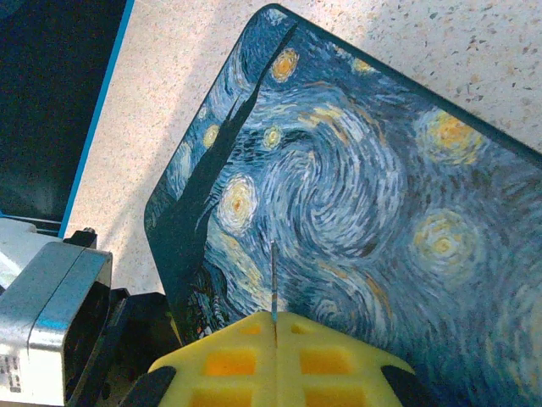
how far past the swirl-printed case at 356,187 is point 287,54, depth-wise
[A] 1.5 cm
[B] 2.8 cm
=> B
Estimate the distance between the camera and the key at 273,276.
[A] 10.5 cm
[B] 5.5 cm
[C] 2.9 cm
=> A
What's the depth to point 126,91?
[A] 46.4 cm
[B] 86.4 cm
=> A
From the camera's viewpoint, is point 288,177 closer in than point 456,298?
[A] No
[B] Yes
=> A
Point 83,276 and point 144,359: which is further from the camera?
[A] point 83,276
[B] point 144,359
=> B
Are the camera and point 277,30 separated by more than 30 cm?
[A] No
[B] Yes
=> A
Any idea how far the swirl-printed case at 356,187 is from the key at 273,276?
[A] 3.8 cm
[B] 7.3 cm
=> A
